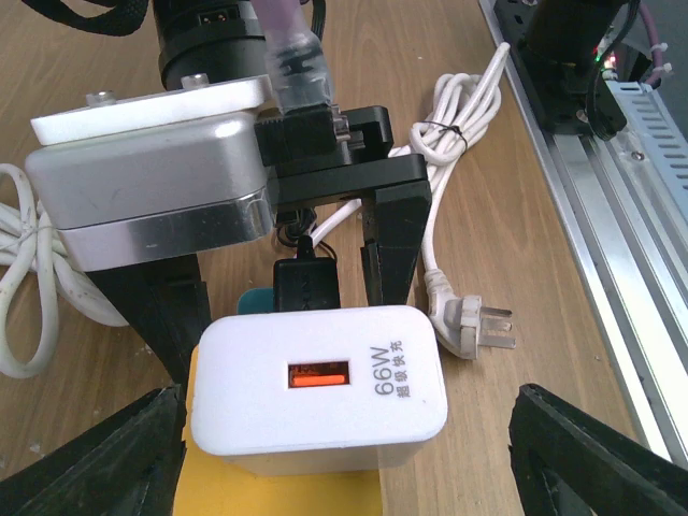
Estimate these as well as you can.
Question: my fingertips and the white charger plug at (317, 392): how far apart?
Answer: 0.7 inches

